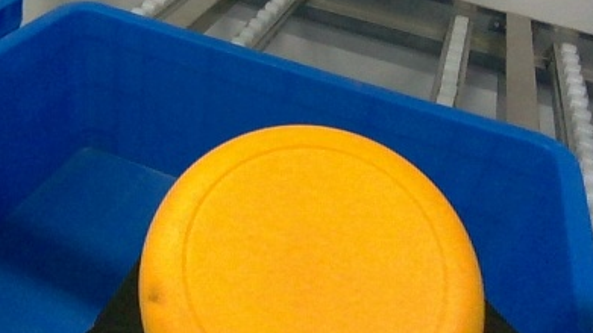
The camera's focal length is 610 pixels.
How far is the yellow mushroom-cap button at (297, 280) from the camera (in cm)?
6.4
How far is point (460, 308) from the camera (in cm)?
6.2
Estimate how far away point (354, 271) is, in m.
0.063
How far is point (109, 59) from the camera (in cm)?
54.3
